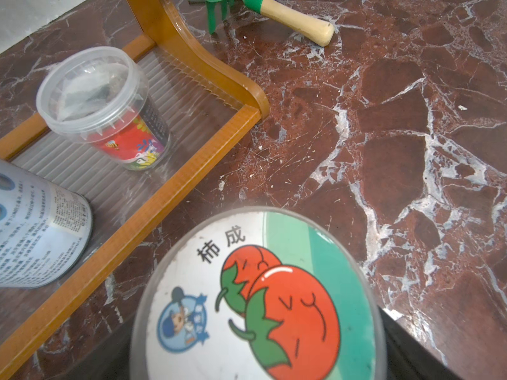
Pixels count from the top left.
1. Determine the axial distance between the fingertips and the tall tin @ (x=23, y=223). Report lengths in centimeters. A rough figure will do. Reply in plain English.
The gripper's remaining advance to be level with the tall tin @ (x=23, y=223) is 4cm.
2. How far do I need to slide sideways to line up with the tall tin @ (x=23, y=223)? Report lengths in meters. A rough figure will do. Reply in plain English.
The left-right offset of the tall tin @ (x=23, y=223) with respect to the end effector is 0.14m to the left.
